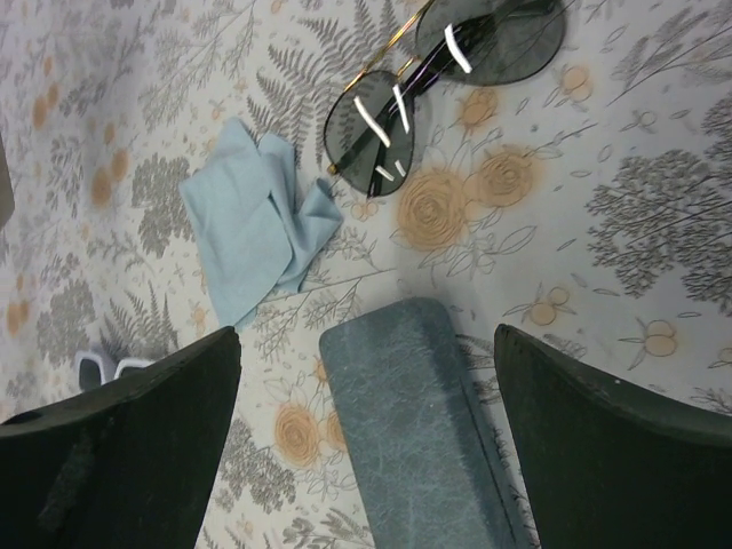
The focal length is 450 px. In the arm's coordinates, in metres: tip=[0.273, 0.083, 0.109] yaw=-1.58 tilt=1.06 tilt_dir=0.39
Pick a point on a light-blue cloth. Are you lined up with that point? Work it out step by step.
Light-blue cloth: pixel (257, 246)
Where the gripper would land if it went straight down: (475, 326)
Offset right in the image ≈ -0.143 m
Offset up in the image ≈ 0.052 m
Image right, in the arm's axes = (cos(yaw), sin(yaw)) = (cos(-1.58), sin(-1.58)) = (-0.009, -1.000)
Image up, in the arm's axes = (-sin(yaw), cos(yaw)) = (1.000, -0.009)
Move = offset right · image right + offset up · image up = -0.143 · (-0.009, -1.000) + 0.052 · (1.000, -0.009) = (0.053, 0.143) m
Goal = tip + move = (0.273, 0.083) + (0.053, 0.143) = (0.326, 0.226) m
Length of the move = √(0.053² + 0.143²) = 0.153 m
Lined up (within 0.02 m)? 0.153 ≥ 0.02, so no
